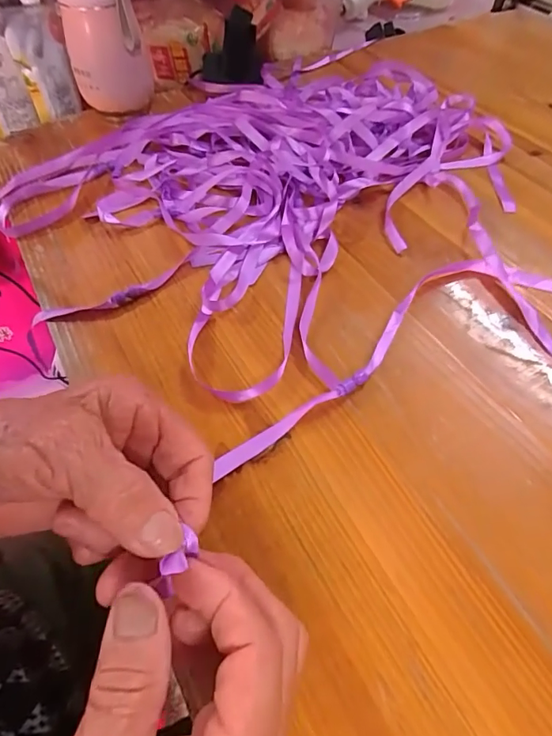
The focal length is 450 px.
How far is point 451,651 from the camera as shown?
0.211m

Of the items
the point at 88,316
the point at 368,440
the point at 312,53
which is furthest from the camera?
the point at 312,53

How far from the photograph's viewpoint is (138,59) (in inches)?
17.33

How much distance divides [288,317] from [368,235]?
0.114m

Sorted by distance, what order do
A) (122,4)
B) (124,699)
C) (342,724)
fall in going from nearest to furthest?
(124,699)
(342,724)
(122,4)

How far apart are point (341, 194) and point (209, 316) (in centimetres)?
16.8

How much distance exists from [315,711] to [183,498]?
0.349ft

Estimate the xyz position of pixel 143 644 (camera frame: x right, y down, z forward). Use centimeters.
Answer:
(-4.3, 8.9, 15.8)

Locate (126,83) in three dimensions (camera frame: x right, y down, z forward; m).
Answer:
(-0.154, -0.293, 0.451)

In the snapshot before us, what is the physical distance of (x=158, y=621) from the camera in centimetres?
16.2

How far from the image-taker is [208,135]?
17.00 inches

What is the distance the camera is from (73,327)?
33.6cm

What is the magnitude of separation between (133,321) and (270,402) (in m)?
0.122

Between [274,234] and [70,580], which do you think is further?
[70,580]

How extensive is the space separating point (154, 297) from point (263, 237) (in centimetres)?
9.6

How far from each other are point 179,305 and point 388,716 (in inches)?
10.18

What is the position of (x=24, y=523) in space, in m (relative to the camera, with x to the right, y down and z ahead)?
(-0.107, 0.065, 0.204)

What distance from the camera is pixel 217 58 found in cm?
50.5

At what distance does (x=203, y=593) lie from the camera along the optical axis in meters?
0.174

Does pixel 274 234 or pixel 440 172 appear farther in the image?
pixel 440 172

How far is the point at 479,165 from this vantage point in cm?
42.3

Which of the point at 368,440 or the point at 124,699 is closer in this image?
the point at 124,699

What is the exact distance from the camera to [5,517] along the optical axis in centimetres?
19.9
